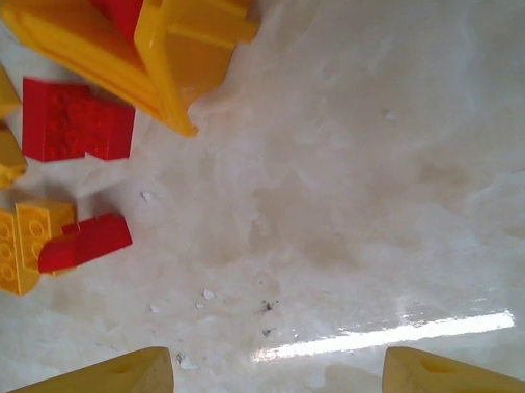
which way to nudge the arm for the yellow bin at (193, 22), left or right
left
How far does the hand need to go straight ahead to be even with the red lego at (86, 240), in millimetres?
141 mm
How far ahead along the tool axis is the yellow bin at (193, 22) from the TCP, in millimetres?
103 mm
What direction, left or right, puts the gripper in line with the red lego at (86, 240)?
left
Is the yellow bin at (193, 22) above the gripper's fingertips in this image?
yes
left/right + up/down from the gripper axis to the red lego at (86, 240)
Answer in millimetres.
left by 111 mm, then down by 46 mm
